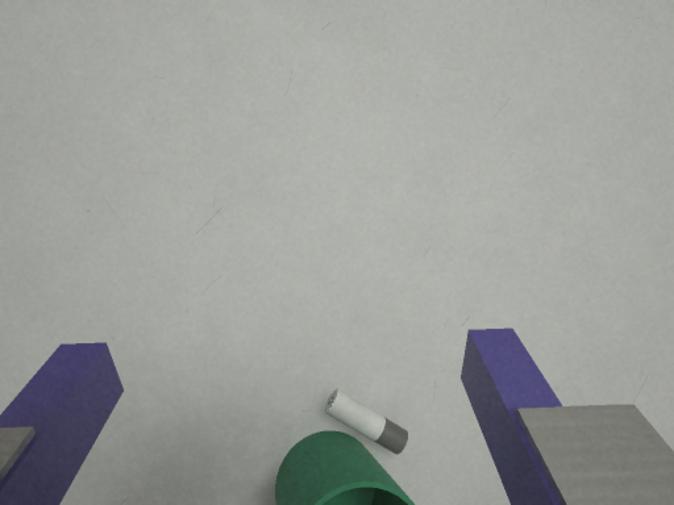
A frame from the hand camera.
Side offset from my fingertips to the battery?
1) right by 0.038 m 2) left by 0.038 m
1)
Side offset from my fingertips to the surface at x=99, y=485?
1) right by 0.163 m 2) left by 0.163 m
2)
Side offset from my fingertips to the surface at x=523, y=121?
1) left by 0.217 m 2) right by 0.217 m
2)
Side offset from my fingertips to the surface at x=286, y=470?
1) left by 0.024 m 2) right by 0.024 m
1)
Estimate the vertical offset, in the gripper frame, from the end-effector axis to the battery.
1) down by 0.210 m 2) up by 0.210 m
1)
